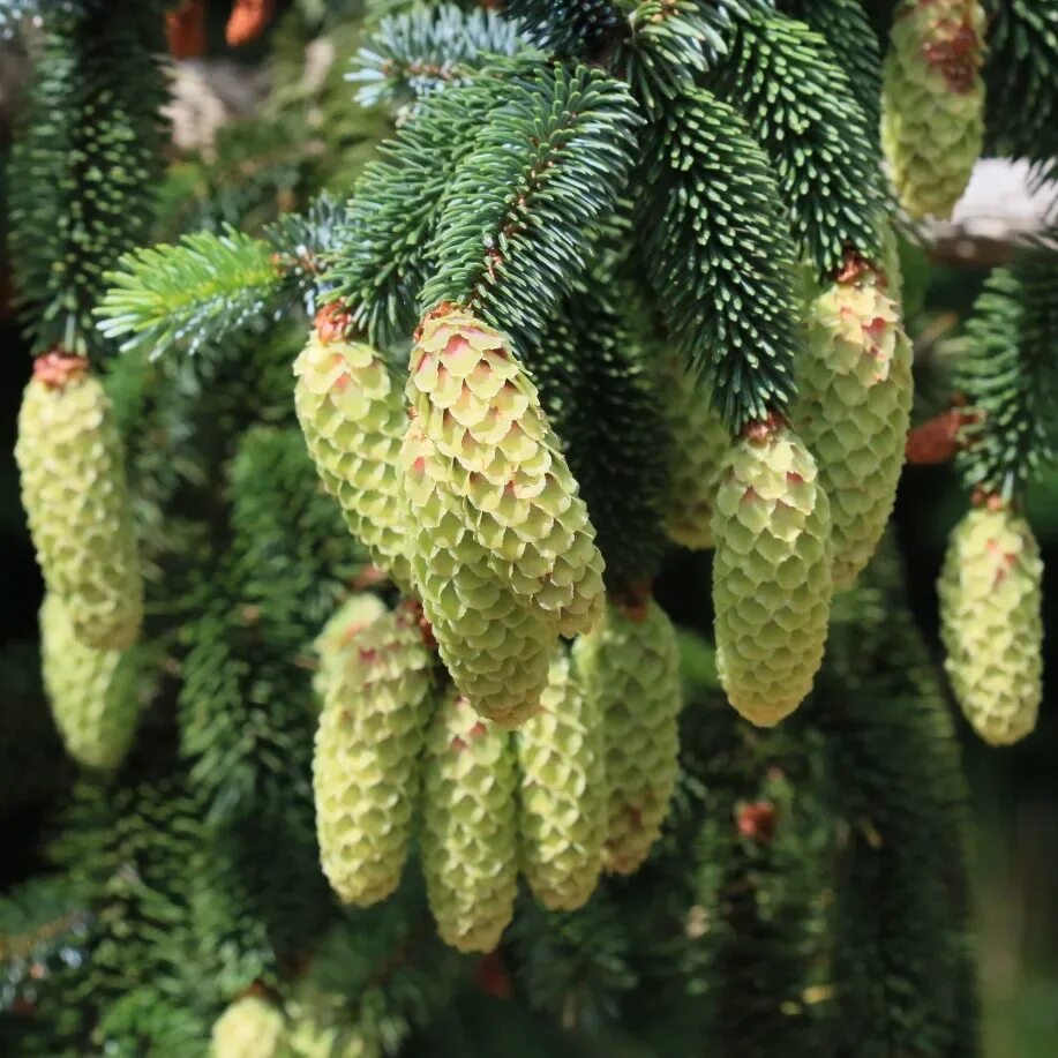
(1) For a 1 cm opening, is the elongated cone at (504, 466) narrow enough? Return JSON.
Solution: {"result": false}
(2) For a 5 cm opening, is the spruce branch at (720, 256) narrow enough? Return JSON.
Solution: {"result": true}
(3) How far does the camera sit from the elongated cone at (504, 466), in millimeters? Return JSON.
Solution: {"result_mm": 439}
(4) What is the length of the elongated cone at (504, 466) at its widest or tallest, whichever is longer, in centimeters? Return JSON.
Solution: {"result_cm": 6.9}
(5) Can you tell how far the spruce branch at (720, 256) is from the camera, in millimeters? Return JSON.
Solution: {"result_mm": 505}
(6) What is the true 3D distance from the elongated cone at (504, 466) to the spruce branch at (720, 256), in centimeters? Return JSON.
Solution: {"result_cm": 9.5}
